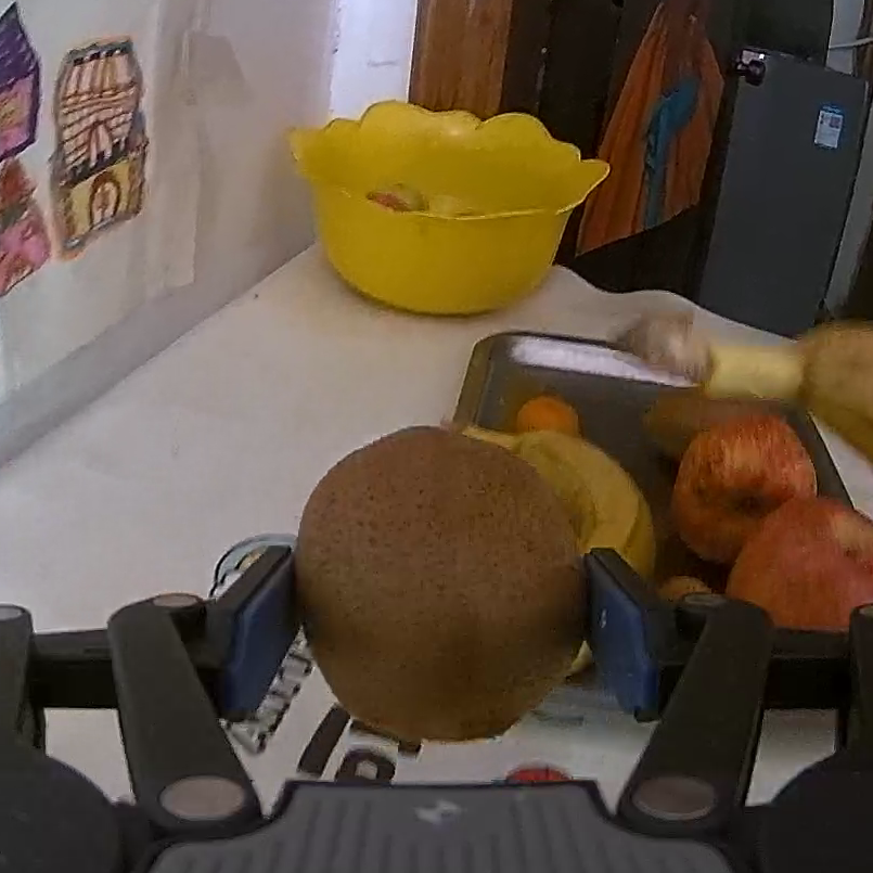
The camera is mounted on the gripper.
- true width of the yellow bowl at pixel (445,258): 16.6 cm
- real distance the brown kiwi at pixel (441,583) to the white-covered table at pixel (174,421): 29.6 cm
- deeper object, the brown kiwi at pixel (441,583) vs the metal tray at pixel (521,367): the metal tray
